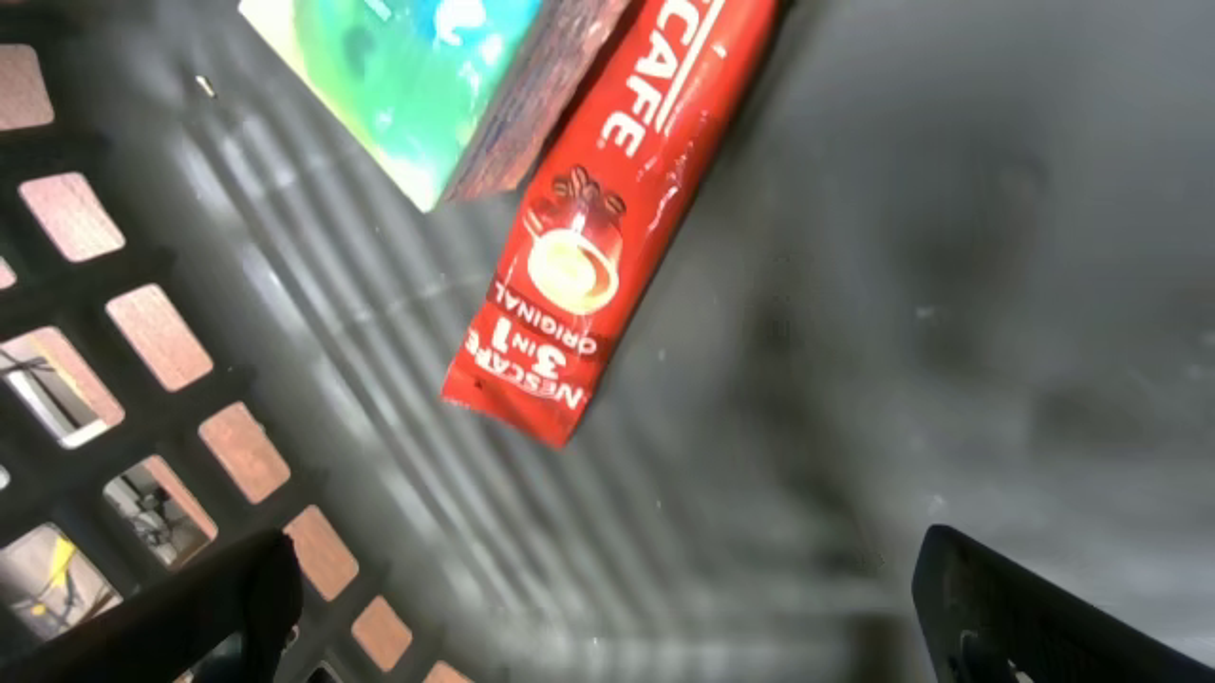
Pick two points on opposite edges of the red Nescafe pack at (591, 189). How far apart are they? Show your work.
Actual span ≈ 2.7 cm
Edge pixels: (542, 165), (673, 230)
Span in the image = sqrt((673 - 542)^2 + (230 - 165)^2) = 146 px
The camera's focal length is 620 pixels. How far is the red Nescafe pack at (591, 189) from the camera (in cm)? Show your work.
Distance = focal length * actual span / span in the image = 620 * 2.7 / 146 = 11.5 cm
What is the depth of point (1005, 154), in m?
0.098
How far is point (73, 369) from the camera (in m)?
0.134
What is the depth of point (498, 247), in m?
0.138
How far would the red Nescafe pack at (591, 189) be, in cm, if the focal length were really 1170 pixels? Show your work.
Distance = focal length * actual span / span in the image = 1170 * 2.7 / 146 = 21.6 cm
